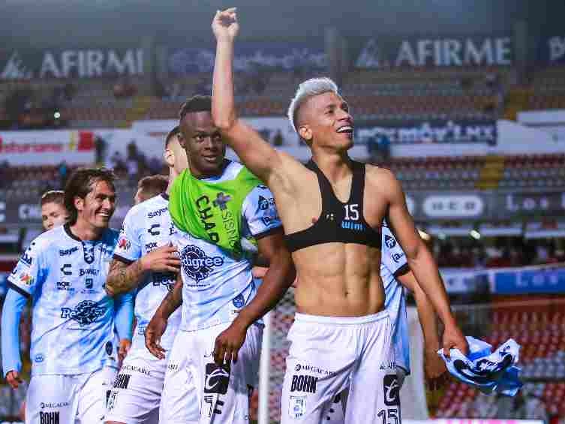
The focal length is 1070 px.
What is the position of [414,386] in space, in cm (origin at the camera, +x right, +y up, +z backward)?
(134, -176, -1084)

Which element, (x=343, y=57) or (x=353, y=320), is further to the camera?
(x=343, y=57)

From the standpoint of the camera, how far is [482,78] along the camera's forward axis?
36.0 m

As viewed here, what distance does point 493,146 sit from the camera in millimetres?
32195

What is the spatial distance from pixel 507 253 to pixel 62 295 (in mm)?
21330

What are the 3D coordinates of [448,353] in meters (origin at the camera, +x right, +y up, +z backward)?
(0.72, -0.61, -4.63)

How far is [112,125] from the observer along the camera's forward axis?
36.1m

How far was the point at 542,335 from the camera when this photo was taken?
67.2 ft

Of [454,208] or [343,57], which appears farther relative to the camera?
[343,57]

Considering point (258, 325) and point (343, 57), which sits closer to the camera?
point (258, 325)

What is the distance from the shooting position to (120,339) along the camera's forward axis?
7.01m

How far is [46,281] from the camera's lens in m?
6.92

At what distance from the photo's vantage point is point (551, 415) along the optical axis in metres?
15.6

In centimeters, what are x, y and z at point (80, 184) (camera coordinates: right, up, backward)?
(-130, 18, -691)

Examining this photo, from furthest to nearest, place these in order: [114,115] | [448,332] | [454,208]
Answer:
1. [114,115]
2. [454,208]
3. [448,332]

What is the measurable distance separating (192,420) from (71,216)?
2.33m

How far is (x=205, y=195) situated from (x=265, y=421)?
15.5ft

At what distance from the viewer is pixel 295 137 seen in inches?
1321

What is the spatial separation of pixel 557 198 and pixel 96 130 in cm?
1483

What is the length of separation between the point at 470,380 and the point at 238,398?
1111mm

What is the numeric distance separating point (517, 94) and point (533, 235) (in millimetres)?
9096

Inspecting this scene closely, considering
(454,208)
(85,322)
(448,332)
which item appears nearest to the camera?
(448,332)

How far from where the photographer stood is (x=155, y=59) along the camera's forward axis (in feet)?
127
